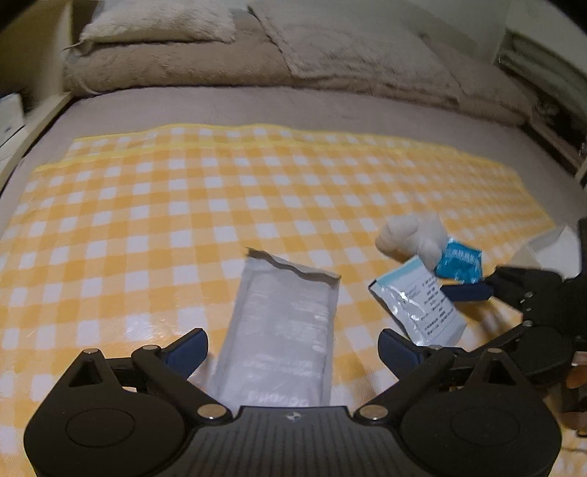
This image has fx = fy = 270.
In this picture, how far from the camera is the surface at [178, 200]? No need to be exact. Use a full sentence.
The range from the camera to the surface at [178, 200] is 0.25 metres.
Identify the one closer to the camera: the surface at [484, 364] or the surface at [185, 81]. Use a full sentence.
Comparing the surface at [484, 364] with the surface at [185, 81], the nearer to the camera is the surface at [484, 364].
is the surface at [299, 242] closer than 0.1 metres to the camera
nope
